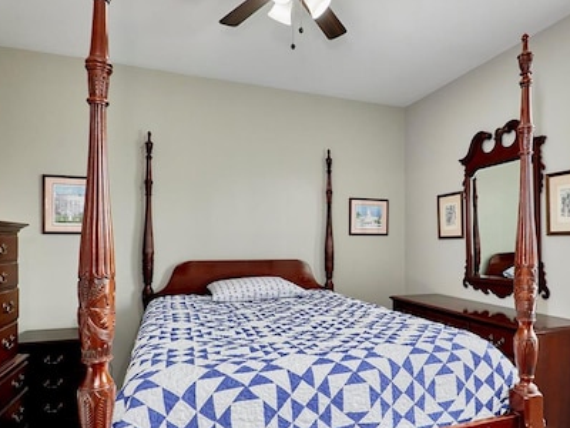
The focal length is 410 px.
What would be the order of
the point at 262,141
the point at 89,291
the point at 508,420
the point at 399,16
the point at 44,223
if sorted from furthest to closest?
the point at 262,141 > the point at 44,223 > the point at 399,16 > the point at 508,420 > the point at 89,291

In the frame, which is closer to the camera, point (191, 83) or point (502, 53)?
point (502, 53)

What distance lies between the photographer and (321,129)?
161 inches

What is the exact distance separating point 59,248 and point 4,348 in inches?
48.9

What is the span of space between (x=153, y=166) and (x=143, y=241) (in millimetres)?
643

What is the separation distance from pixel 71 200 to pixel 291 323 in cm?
216

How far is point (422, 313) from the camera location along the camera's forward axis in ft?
10.3

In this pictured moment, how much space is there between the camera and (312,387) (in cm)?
142

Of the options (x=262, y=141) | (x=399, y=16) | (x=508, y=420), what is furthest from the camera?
(x=262, y=141)

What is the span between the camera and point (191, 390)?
133cm

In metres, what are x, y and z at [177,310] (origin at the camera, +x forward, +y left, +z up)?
(2.63, 0.68, -0.62)

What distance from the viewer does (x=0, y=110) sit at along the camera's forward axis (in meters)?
3.31

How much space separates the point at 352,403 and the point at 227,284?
6.48 ft

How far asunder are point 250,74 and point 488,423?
319cm

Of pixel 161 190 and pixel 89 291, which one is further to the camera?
pixel 161 190

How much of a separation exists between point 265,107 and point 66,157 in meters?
1.72

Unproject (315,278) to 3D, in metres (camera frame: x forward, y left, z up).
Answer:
(3.88, -0.31, -0.63)

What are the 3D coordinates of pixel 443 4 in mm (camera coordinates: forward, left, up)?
(2515, -984, 1275)

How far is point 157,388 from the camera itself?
133 centimetres

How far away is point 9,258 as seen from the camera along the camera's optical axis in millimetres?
2266

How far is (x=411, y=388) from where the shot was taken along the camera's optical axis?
1.52 metres

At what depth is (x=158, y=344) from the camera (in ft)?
5.70

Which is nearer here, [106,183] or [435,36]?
[106,183]
